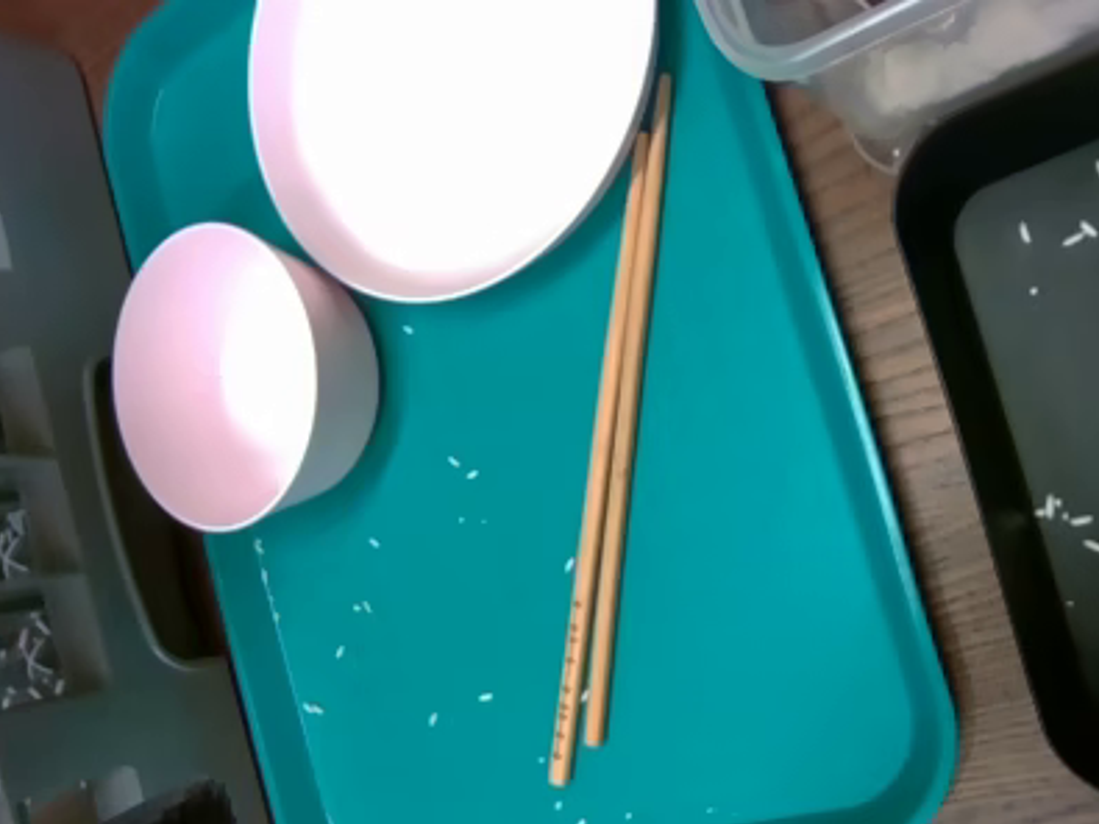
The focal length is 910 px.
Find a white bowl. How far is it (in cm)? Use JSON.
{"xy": [246, 363], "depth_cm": 39.2}
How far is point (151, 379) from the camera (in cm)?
38.4
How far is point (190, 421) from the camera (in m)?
0.388
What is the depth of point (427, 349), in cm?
36.3
